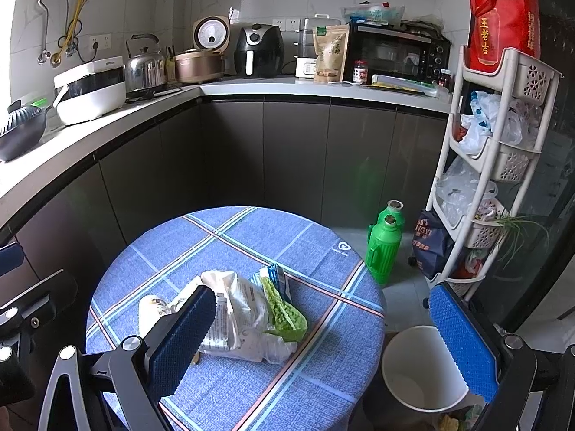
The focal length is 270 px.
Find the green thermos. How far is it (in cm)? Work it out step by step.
Location: (384, 245)
Endpoints: (368, 245), (396, 252)
Size in the image = sqrt((396 - 368)**2 + (252 - 245)**2) = 29 px
Physical size ~ 12.2 cm
Distance = focal length * physical size / size in the image = 270 * 12.2 / 29 = 113.6 cm
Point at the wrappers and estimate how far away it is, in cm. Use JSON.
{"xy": [241, 323], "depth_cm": 31.2}
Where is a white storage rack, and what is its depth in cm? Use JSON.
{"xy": [492, 167], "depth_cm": 69.3}
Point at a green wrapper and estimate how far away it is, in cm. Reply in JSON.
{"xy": [284, 314], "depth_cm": 36.3}
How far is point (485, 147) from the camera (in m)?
0.698
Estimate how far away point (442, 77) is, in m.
1.117
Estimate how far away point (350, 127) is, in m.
1.153
